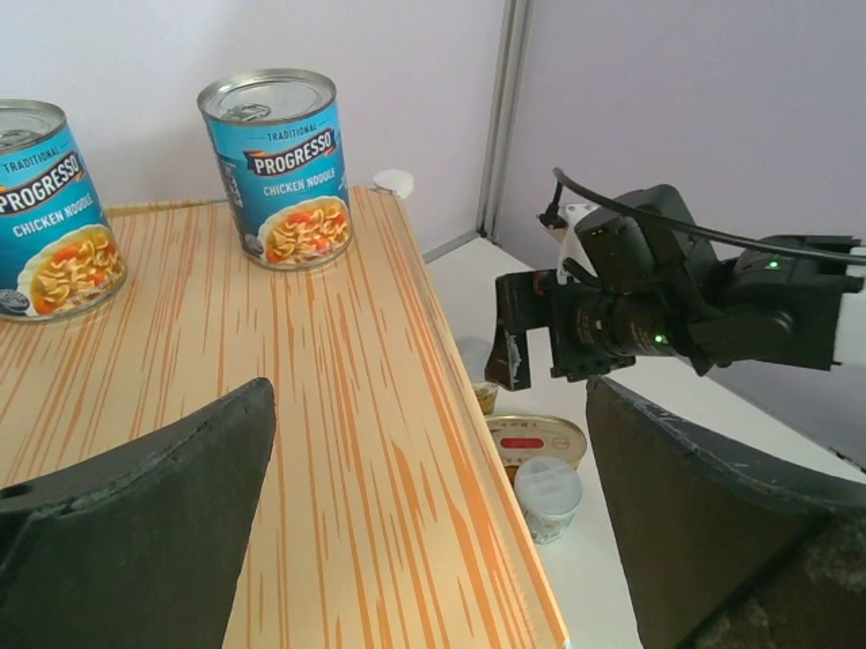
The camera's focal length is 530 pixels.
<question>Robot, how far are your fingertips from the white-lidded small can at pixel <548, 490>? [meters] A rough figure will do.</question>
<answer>0.42</answer>
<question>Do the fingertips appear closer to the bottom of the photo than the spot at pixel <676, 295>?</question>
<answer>yes</answer>
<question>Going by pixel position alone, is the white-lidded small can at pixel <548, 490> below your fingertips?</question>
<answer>yes</answer>
